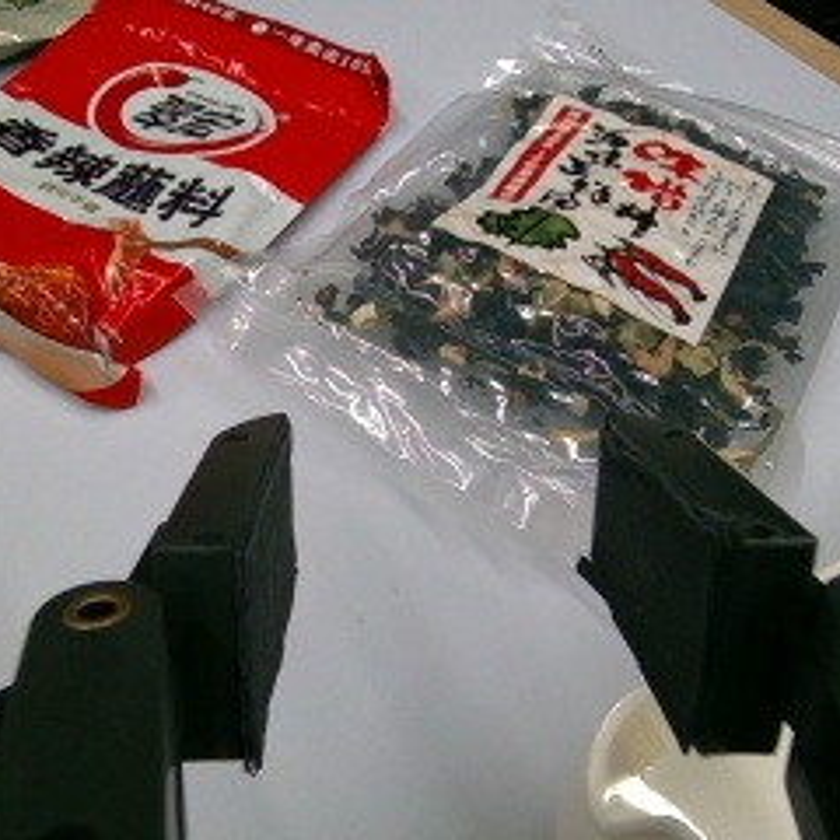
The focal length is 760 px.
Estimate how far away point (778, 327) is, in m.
0.260
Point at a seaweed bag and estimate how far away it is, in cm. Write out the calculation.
Pixel: (589, 260)
Opposite edges: (380, 174), (804, 391)
Size in the image = √((804 − 380)² + (391 − 174)²) = 476 px
Actual size ≈ 17.6 cm
Distance from the camera = focal length × actual size / size in the image = 760 × 17.6 / 476 = 28.1 cm
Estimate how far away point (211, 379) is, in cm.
25.6
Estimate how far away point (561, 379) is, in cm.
23.7
